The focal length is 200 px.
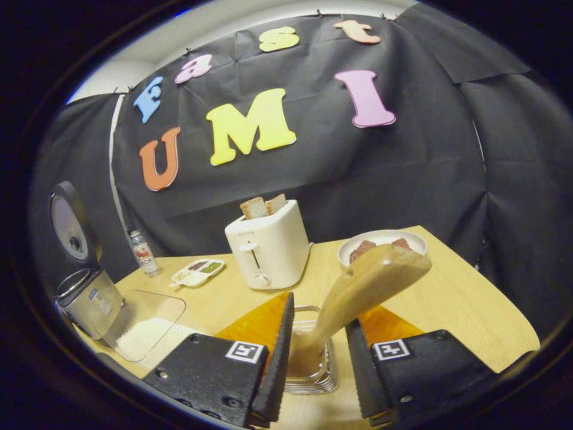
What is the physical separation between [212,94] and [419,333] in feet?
3.379

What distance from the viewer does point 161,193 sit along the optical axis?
792mm

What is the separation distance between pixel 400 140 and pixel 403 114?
12.1 cm

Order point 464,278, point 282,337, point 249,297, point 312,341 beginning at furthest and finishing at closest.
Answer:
point 249,297 → point 464,278 → point 312,341 → point 282,337

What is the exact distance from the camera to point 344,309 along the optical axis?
82 mm

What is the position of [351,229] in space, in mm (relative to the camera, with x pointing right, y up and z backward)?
(232, -57, -650)

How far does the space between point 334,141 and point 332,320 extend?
63.0cm

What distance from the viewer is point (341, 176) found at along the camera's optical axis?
0.617 metres

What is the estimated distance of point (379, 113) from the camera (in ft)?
1.720

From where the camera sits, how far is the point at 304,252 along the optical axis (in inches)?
18.06

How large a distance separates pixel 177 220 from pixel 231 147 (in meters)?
0.447

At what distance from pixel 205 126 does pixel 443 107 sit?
3.254ft

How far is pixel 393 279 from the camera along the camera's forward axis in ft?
0.219

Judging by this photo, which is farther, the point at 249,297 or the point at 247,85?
the point at 247,85

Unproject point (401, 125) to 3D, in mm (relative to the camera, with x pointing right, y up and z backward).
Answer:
(394, 370, -522)

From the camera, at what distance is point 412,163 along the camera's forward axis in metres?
0.545

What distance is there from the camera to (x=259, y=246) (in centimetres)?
35.0

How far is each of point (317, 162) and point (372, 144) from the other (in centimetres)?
20.4

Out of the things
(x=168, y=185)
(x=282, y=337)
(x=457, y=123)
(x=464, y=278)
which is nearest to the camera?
(x=282, y=337)

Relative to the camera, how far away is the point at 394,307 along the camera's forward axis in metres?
0.229

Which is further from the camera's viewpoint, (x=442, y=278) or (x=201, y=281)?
(x=201, y=281)

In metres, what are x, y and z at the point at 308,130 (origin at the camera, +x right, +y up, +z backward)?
(0.068, 0.341, -0.618)

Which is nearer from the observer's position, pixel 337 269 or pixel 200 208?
pixel 337 269
